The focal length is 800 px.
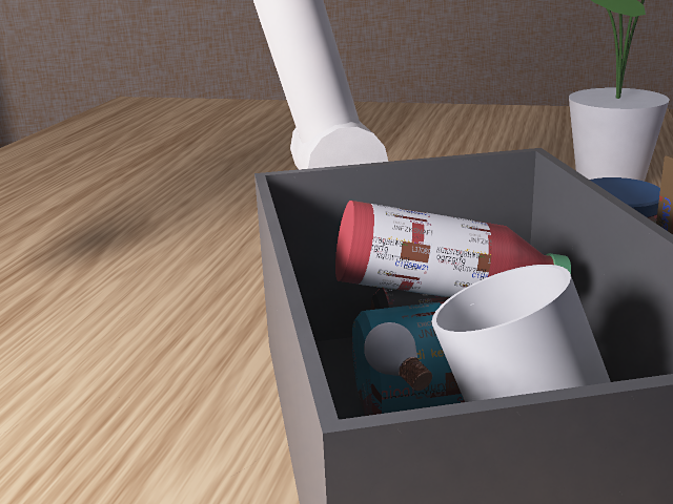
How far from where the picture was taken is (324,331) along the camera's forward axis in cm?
75.1

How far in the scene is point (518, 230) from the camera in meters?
0.745

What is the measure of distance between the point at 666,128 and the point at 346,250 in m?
1.015

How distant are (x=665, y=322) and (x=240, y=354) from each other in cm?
37.6

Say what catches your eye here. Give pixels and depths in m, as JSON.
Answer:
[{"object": "bulb", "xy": [395, 354], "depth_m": 0.545}, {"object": "mug", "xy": [523, 342], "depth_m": 0.464}, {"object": "bottle", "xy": [427, 250], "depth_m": 0.579}]

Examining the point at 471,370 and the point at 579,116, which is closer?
the point at 471,370

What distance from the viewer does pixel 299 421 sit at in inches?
18.68

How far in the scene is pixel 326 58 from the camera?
2.555ft

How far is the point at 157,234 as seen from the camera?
3.384ft

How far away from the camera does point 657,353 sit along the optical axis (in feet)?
1.795

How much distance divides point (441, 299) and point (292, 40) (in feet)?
0.939

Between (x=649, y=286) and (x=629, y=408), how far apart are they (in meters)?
0.203

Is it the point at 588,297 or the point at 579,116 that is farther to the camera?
the point at 579,116

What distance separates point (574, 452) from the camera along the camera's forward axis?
37.3 cm

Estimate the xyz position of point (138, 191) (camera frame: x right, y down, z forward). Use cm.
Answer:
(-29.5, -9.0, 119.5)

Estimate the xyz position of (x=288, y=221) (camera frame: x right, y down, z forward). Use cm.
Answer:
(-4.2, -2.7, 70.3)

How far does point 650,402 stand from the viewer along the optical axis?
1.211 ft
